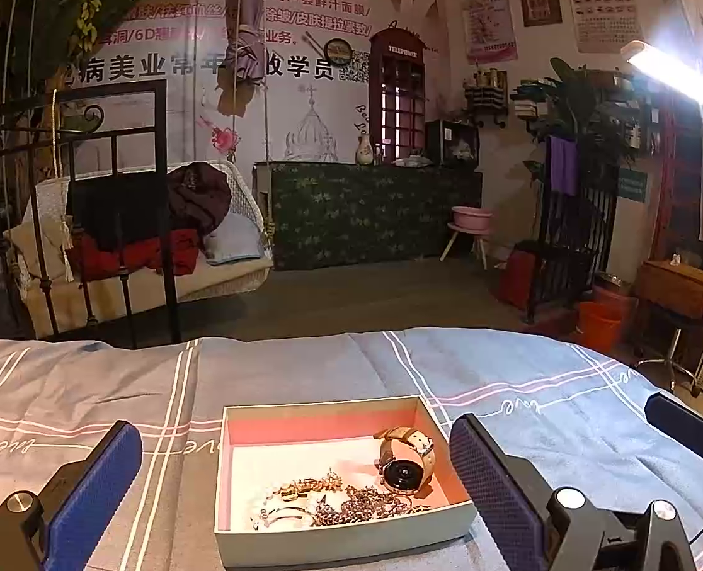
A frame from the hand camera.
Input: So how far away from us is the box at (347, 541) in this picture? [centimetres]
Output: 23.0 centimetres
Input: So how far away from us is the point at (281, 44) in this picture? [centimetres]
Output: 251.9 centimetres
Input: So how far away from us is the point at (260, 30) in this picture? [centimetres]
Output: 216.7 centimetres
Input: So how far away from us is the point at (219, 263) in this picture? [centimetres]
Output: 150.8 centimetres
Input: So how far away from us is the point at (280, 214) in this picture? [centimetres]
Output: 250.2 centimetres
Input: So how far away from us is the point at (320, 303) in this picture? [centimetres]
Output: 213.7 centimetres
